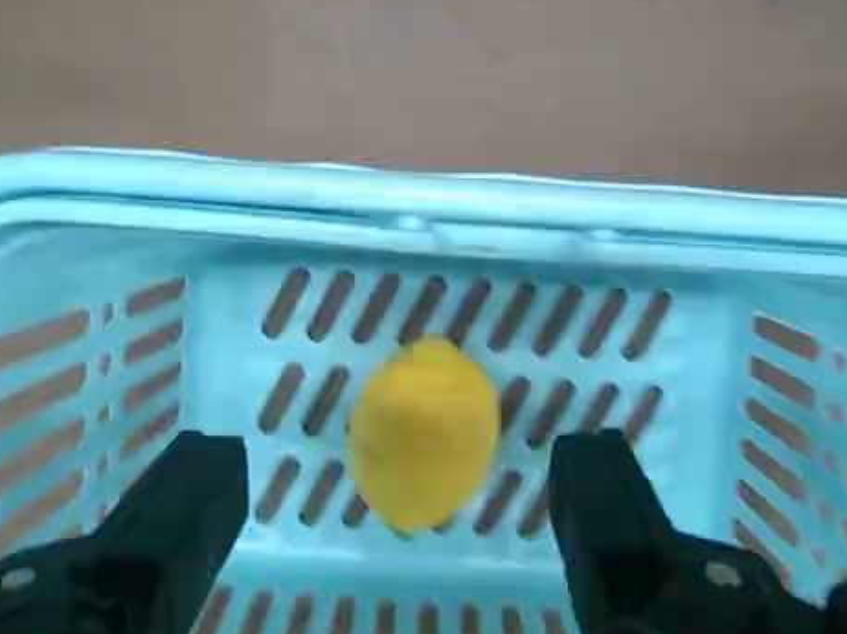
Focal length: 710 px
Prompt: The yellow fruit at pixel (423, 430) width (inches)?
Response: Roughly 3.0in.

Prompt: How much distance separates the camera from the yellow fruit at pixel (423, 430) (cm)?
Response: I'd say 29.3cm.

